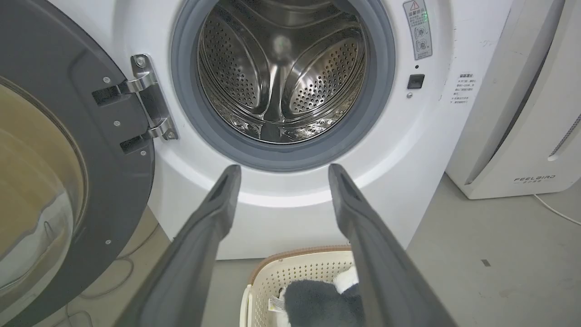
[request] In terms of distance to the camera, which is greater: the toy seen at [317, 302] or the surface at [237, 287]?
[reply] the surface at [237, 287]
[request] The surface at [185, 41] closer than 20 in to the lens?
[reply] yes
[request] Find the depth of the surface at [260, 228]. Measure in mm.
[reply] 518 mm
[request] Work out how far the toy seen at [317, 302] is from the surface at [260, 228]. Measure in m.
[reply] 0.193 m
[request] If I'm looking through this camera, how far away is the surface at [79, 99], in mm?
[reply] 258 mm
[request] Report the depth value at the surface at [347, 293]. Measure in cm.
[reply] 43.7 cm
